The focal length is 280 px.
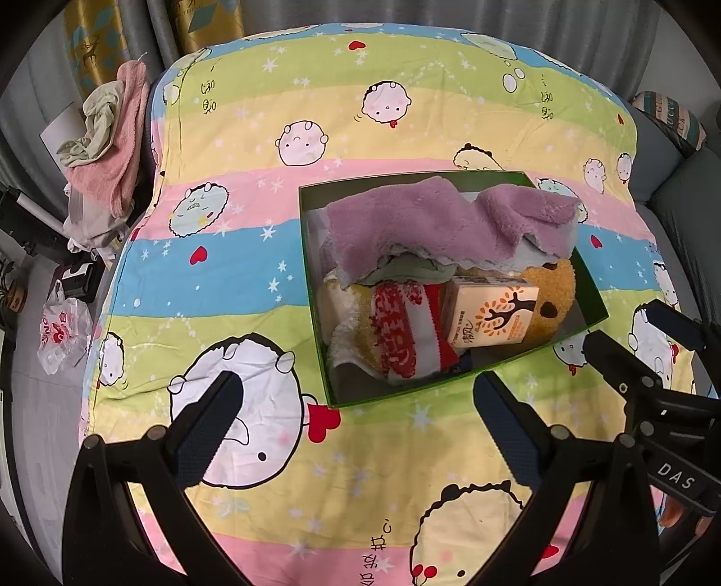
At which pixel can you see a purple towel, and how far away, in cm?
[406, 226], 16.7 cm

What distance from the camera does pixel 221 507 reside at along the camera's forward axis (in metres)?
0.175

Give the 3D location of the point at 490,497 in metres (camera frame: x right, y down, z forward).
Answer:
(0.118, 0.184, 0.180)

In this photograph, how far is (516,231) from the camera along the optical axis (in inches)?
6.47

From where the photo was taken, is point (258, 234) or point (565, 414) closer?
point (565, 414)

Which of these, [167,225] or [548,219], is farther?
[167,225]

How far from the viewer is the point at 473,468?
19.7cm

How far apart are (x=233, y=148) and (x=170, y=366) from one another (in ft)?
1.064

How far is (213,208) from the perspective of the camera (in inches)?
13.18

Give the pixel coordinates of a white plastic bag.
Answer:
[63, 334]

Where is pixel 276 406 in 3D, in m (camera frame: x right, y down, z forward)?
(-0.077, 0.101, 0.227)

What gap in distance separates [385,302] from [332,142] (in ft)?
1.008

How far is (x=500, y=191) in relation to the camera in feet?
0.588

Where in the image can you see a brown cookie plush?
[554, 302]

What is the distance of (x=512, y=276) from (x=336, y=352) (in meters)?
0.144

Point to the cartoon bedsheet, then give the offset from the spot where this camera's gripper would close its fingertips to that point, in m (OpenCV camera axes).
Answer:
[253,280], offset (-0.118, -0.051, 0.155)

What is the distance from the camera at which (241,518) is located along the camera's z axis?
0.173 meters

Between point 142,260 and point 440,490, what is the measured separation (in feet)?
1.442

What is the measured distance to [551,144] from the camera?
360 millimetres

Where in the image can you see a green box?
(600, 311)

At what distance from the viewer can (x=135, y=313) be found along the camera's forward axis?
0.848 ft

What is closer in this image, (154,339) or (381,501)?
(381,501)
